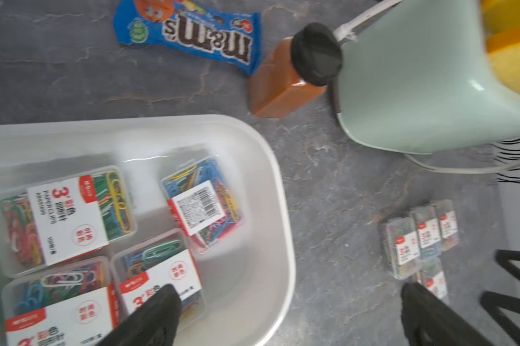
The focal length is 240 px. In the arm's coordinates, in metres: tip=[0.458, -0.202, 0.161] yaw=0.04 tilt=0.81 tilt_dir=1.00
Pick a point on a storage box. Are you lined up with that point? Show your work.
Storage box: pixel (275, 179)
Where the gripper would land, going straight down: (211, 245)
Error right in the picture: about 0.038 m
Error up in the picture: about 0.051 m
Picture right, in the arm's axes = (cos(yaw), sin(yaw)) = (cos(0.04), sin(0.04)) = (0.999, 0.040)
Picture up, in the arm's axes = (-sin(yaw), cos(yaw)) = (-0.040, 0.999)
Move = error right * picture right + error up * picture up = 0.038 * (0.999, 0.040) + 0.051 * (-0.040, 0.999) = (0.036, 0.052) m
Goal = tip + move = (0.458, -0.202) + (0.036, 0.052) = (0.494, -0.150) m
Distance to move = sqrt(0.036^2 + 0.052^2) = 0.063 m
Lined up (within 0.02 m)? 0.063 >= 0.02, so no
